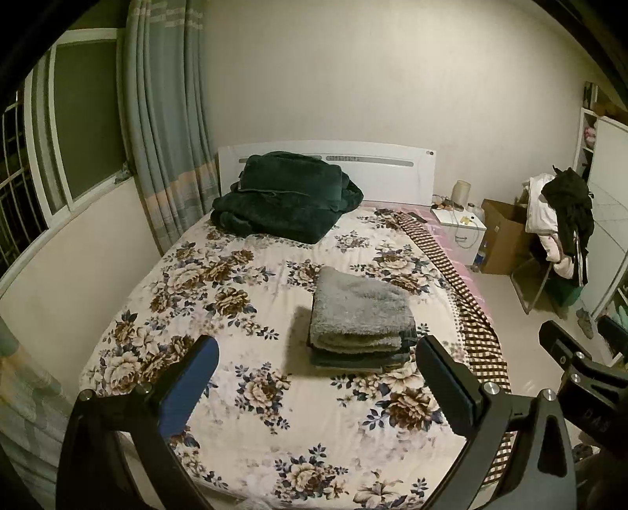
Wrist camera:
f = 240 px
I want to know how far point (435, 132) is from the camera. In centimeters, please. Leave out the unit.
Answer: 146.9
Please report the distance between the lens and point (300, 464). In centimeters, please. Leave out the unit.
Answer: 47.8
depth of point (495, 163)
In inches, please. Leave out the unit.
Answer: 59.1
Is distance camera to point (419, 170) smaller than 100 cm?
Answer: no
